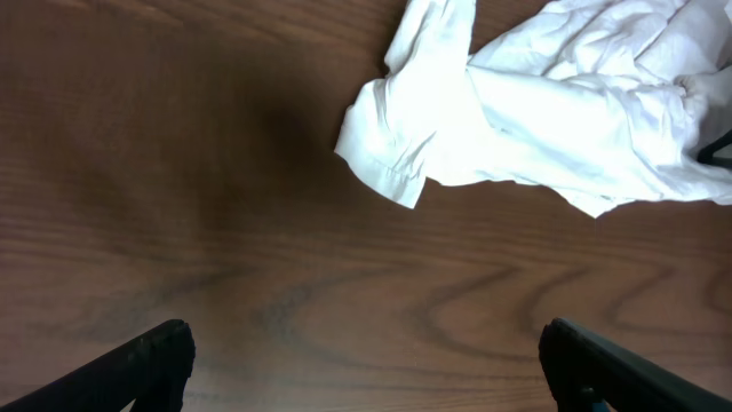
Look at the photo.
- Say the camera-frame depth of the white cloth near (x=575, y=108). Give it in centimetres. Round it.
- about 34 centimetres
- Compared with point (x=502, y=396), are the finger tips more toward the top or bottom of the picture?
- top
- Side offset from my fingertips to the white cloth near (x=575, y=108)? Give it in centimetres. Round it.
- right: 19 centimetres
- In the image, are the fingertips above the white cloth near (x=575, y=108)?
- no
